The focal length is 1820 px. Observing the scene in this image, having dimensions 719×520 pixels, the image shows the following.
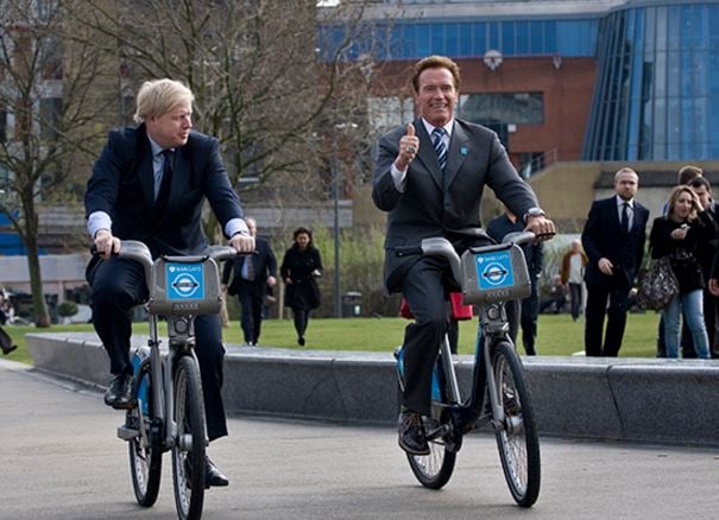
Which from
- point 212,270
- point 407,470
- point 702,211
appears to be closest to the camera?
point 212,270

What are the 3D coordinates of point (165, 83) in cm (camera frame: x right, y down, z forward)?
(-88, -80, 827)

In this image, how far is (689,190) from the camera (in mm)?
16109

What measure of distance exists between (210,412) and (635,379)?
144 inches

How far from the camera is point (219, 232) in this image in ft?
131

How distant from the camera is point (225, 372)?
14750 mm

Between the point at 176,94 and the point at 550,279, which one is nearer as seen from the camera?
the point at 176,94

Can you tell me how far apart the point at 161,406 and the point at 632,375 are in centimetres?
392

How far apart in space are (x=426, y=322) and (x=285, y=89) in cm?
2735

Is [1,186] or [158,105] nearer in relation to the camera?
[158,105]

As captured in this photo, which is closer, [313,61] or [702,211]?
[702,211]

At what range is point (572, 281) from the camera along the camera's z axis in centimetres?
3653

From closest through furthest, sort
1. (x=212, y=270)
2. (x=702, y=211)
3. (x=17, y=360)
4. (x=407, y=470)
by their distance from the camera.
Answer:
(x=212, y=270) → (x=407, y=470) → (x=702, y=211) → (x=17, y=360)

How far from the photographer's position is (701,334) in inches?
642

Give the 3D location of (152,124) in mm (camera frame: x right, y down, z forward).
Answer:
(-937, -616, 8250)

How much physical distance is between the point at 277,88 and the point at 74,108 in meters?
11.1

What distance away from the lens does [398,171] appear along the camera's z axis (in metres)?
8.23

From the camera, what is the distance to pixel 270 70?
35.0 metres

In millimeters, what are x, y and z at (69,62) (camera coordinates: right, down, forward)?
(-6996, -4774, 43938)

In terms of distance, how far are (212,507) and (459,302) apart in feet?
4.98

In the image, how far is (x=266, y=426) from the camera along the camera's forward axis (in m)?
13.2

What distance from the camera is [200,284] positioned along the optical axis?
776cm

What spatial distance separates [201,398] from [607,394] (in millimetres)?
4318
